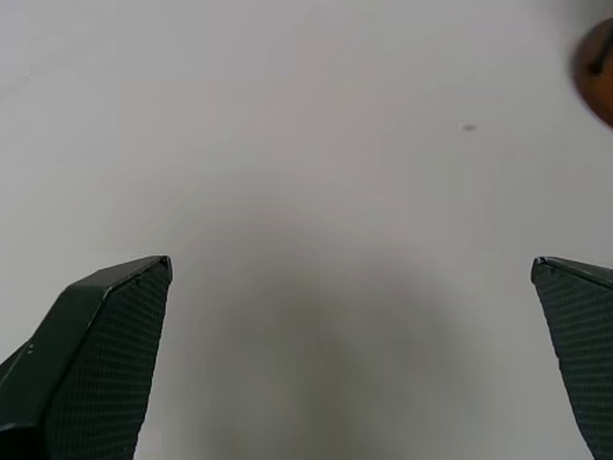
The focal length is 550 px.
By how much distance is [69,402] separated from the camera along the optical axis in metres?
0.06

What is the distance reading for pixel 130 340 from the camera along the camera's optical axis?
0.266 ft

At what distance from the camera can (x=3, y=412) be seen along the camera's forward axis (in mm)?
58

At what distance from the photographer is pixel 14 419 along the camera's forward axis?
57 millimetres

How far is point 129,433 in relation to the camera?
0.08 metres

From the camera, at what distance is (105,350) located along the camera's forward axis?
0.234 ft

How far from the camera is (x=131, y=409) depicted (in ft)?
0.27

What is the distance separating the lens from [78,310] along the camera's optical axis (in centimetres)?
7.2

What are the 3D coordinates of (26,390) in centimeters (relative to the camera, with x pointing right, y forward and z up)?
(-3.1, 6.0, -1.8)

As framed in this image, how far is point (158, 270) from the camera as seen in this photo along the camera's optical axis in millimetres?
97

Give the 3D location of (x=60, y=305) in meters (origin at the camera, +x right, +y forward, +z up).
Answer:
(-0.034, 0.074, -0.010)

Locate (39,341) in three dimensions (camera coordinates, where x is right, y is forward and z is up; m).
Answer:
(-0.033, 0.067, -0.014)
